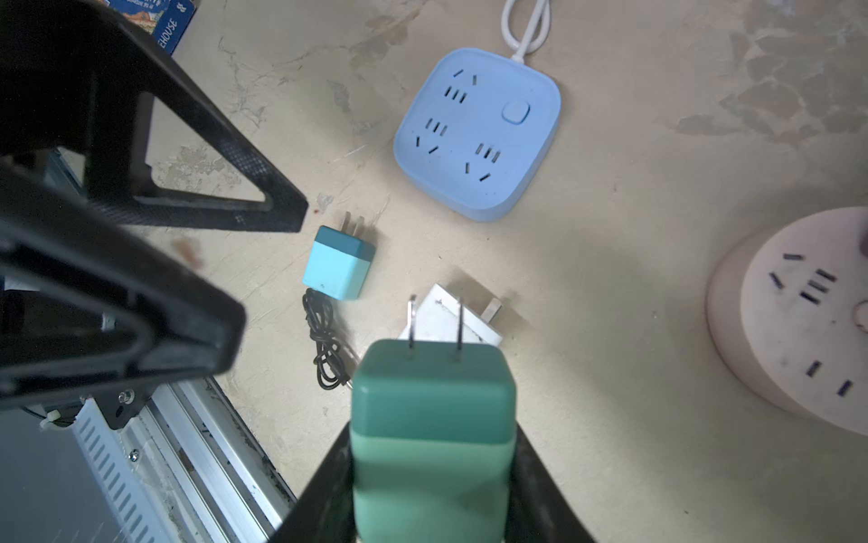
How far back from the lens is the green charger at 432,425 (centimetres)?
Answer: Roughly 7.1 cm from the viewpoint.
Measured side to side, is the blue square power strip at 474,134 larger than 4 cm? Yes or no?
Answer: Yes.
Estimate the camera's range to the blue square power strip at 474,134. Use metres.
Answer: It's roughly 0.204 m from the lens.
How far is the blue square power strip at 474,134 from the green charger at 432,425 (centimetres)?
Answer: 18.0 cm
